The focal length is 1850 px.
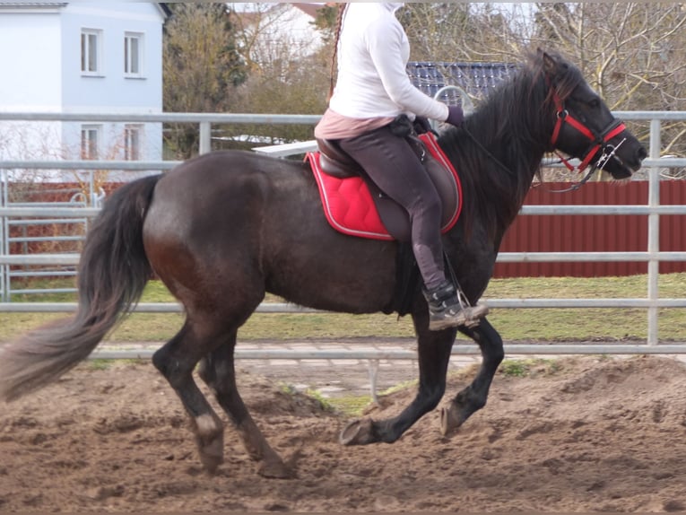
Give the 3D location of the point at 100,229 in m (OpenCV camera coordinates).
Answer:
(-1.32, -0.15, 10.06)

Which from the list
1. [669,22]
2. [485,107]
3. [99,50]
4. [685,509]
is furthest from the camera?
[99,50]

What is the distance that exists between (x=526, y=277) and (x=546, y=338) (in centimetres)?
803

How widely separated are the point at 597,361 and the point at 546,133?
4.30 metres

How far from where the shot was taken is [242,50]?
3025 inches

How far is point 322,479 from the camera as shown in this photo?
32.9 ft

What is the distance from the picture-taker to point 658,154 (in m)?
14.6

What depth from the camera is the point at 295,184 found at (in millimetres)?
10076

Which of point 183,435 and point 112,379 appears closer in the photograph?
point 183,435

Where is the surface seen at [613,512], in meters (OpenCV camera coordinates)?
(1.28, 1.21, 8.77)

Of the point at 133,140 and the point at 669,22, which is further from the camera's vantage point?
the point at 669,22

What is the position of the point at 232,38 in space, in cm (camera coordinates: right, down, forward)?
(-458, -911, 7690)

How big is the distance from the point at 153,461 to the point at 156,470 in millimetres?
379

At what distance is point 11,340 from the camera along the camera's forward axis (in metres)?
10.2

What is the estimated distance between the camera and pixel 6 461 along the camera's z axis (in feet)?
33.1

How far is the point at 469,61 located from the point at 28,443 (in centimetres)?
2776

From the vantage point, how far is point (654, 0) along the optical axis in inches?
949

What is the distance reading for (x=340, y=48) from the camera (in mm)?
10105

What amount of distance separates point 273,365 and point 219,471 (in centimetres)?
575

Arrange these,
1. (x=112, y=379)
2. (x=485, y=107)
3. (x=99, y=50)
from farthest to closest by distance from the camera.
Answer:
(x=99, y=50)
(x=112, y=379)
(x=485, y=107)

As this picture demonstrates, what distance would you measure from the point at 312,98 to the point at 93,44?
13.0 metres

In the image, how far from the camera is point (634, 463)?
10.5 m

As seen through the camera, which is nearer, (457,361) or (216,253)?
(216,253)
